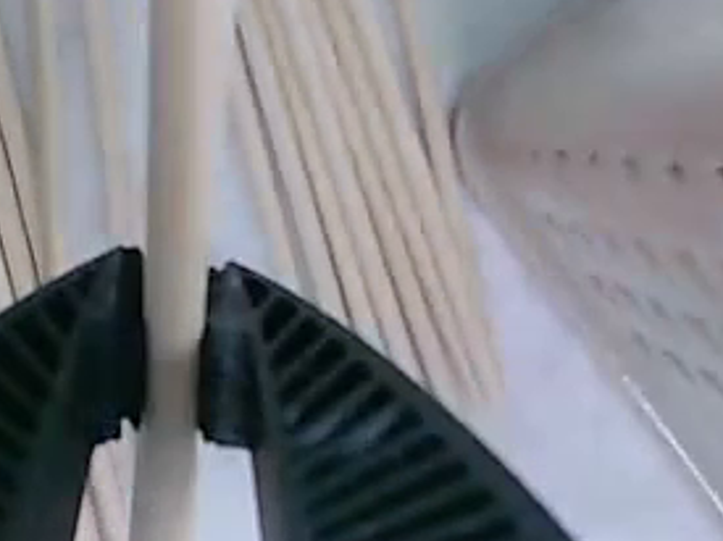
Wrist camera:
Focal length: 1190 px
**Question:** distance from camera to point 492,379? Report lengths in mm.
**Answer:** 292 millimeters

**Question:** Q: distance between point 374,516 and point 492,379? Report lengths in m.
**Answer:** 0.195 meters

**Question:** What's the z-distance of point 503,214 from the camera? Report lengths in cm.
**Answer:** 27.8 centimeters

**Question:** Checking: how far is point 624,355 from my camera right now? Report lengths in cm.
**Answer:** 28.0 centimeters

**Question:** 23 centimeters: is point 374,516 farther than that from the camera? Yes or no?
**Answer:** no

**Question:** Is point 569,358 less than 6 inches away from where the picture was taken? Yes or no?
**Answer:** no

